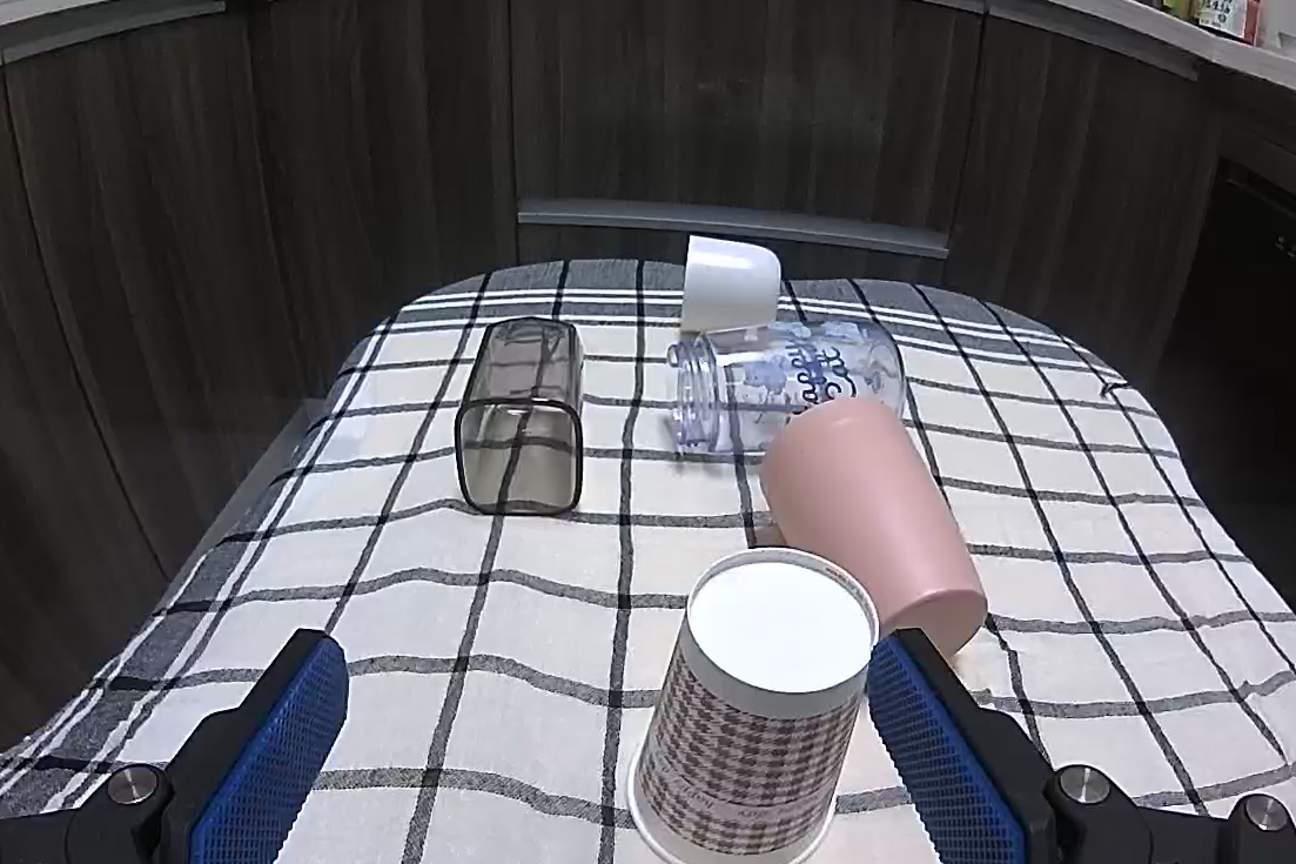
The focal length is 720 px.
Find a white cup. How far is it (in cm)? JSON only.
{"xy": [729, 286], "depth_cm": 46.8}
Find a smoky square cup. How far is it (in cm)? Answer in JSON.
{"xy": [523, 415], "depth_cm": 32.0}
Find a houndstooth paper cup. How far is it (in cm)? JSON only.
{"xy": [752, 721], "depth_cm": 17.0}
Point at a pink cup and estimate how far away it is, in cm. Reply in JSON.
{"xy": [875, 527], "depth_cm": 26.5}
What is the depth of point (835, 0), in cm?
72.5
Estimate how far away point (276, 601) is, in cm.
29.5
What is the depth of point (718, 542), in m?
0.341
